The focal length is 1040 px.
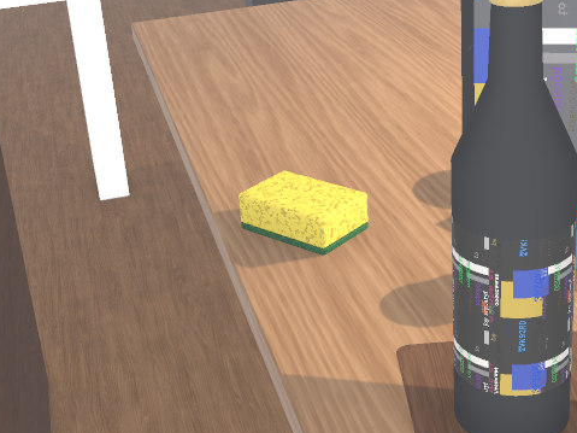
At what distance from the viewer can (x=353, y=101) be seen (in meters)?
1.30

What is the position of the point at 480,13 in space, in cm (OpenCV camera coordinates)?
(13.3, -14.1, 72.3)

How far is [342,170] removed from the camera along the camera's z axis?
1.11 m

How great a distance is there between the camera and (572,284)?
65.0cm

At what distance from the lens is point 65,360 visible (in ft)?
6.71

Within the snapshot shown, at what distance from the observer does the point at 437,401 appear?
2.396 feet

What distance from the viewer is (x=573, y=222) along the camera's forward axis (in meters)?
0.63

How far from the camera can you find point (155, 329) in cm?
212.1

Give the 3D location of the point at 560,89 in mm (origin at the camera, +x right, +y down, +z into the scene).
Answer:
(191, -89, 732)

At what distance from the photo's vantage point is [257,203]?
969mm

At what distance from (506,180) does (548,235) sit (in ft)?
0.15

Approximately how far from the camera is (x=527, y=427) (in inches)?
26.49

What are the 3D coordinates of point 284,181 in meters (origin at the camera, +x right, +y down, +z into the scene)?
(-0.003, -0.034, 1.001)
